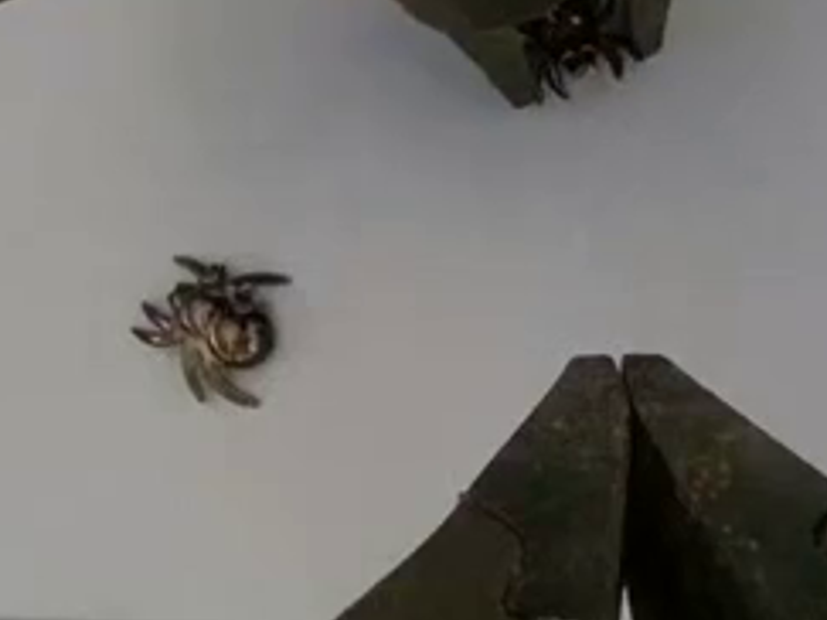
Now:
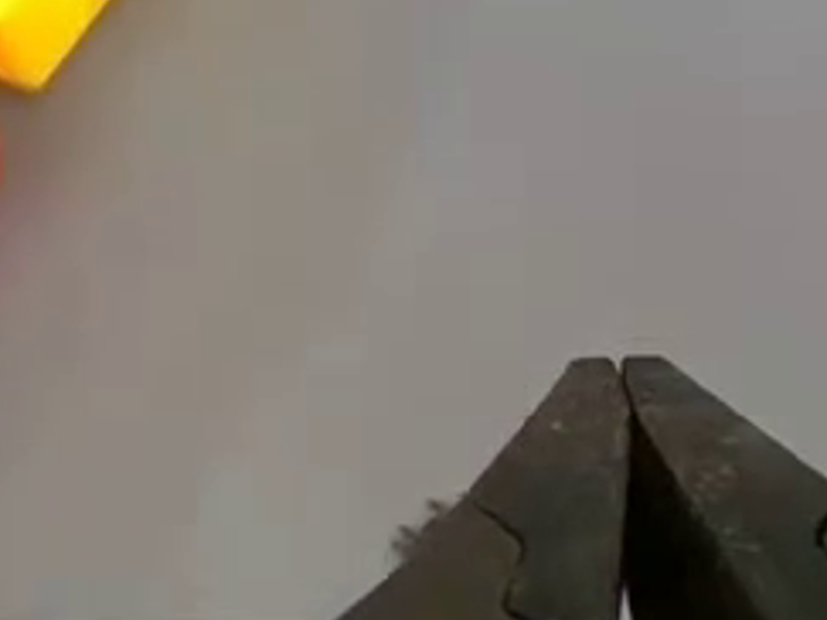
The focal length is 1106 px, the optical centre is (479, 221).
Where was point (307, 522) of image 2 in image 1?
[20, 320]
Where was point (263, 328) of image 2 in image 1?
out of view
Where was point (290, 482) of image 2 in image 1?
out of view
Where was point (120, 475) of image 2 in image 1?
out of view
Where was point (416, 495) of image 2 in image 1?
[160, 250]
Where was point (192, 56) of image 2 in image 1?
out of view
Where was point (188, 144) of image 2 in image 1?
out of view
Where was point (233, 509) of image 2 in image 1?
out of view
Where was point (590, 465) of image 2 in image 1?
on the gripper
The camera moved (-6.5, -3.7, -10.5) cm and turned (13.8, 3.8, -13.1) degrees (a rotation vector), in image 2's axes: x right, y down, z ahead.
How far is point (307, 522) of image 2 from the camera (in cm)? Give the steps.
In image 1: (20, 320)
Lens distortion: small
With the camera's turn undone = (20, 320) rotated by (-13.8, -3.8, 13.1) degrees = (-132, 479)
Shift in x = -132 − 307 = -439 px
Pixels from centre = -132 − 479 = -611 px
Depth = (focal length × move right − pixels from centre × move ahead) ÷ shift = (1106 × (-6.5) − (-611) × (-10.5)) ÷ (-439) = (-7189 − 6415.5) ÷ (-439) = -13604.5 ÷ (-439) = 31.0 cm
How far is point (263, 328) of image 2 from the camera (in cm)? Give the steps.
In image 1: out of view, so can't triangulate
Depth ≈ 33.4 cm
